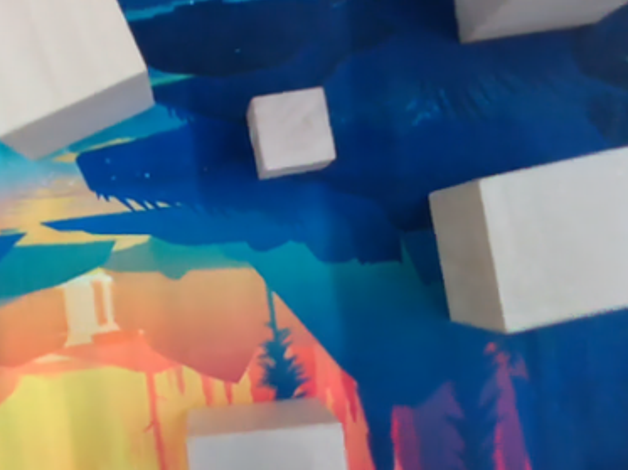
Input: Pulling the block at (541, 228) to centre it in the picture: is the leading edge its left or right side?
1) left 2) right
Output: 1
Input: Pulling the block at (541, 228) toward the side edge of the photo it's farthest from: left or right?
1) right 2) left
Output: 2
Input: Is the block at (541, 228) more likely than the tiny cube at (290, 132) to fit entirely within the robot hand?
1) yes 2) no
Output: 2
